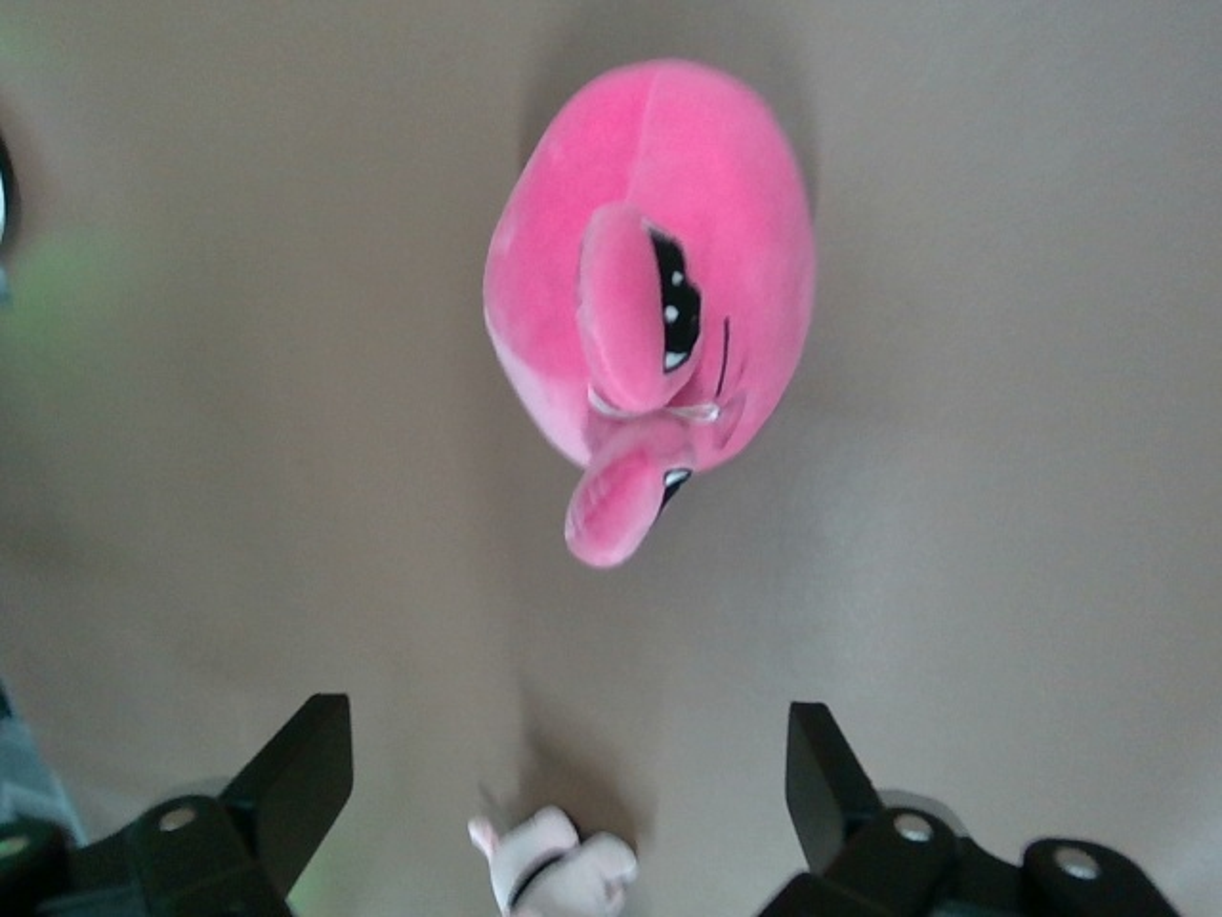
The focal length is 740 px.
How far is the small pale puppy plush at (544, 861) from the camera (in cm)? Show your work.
Physical size: about 12.4 cm
Edges: (489, 861), (634, 861)
Size in pixels = 634 - 489 = 145 px
Distance = focal length * physical size / size in pixels = 740 * 12.4 / 145 = 63.3 cm
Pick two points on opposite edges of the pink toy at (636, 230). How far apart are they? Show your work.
Physical size: about 17.2 cm
Edges: (583, 88), (723, 462)
Size in pixels = sqrt((723 - 583)^2 + (462 - 88)^2) = 399 px
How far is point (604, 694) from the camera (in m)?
0.545
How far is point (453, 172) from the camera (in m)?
0.407
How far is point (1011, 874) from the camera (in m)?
0.102
